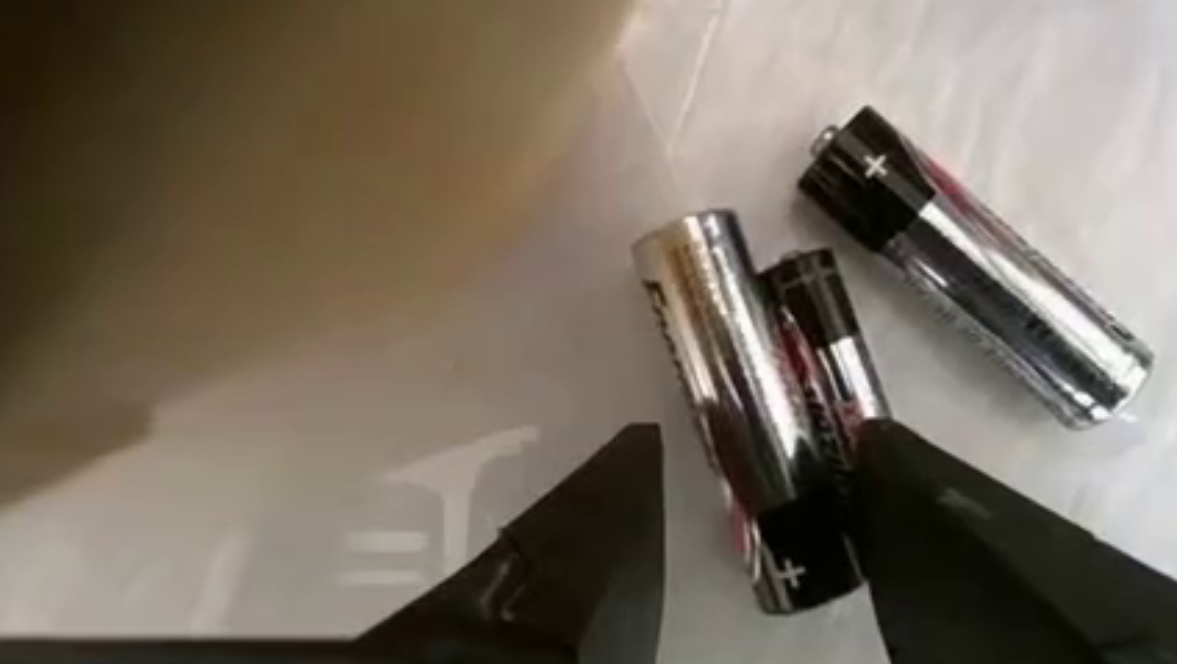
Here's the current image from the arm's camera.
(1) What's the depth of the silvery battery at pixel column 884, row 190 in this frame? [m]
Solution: 0.119 m
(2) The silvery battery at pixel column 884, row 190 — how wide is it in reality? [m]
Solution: 0.014 m
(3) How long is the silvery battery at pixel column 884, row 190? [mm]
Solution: 54 mm
